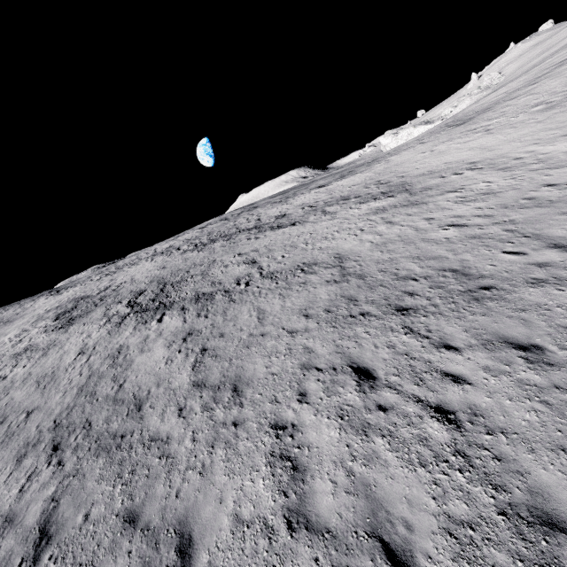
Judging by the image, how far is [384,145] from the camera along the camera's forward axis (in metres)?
75.0

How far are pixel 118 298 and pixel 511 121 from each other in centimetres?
3909

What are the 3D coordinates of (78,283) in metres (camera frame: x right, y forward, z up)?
(-46.30, 64.00, 0.10)

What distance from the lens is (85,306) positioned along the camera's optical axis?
28.7m

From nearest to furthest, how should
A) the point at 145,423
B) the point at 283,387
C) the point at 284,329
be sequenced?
the point at 283,387
the point at 145,423
the point at 284,329

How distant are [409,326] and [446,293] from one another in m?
2.09

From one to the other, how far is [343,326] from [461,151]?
917 inches

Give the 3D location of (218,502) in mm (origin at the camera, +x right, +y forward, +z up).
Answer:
(-1484, 6461, -4997)

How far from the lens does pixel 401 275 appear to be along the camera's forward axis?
1218 cm

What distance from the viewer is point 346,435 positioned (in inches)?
270

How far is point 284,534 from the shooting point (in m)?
5.52

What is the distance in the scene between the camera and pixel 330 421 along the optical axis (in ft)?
24.1

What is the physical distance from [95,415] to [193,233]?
179 feet

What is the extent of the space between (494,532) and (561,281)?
7749 mm

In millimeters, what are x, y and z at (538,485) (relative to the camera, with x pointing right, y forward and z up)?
(4454, 4957, -3540)

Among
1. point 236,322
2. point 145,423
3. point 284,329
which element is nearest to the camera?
point 145,423

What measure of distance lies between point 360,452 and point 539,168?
1871 centimetres

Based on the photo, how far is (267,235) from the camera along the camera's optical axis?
27.1 m

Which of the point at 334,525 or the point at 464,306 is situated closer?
the point at 334,525

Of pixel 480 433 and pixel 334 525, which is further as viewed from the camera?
pixel 480 433

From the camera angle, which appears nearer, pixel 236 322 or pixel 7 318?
pixel 236 322

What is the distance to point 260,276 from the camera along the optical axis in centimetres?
1784

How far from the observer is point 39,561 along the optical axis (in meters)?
6.58
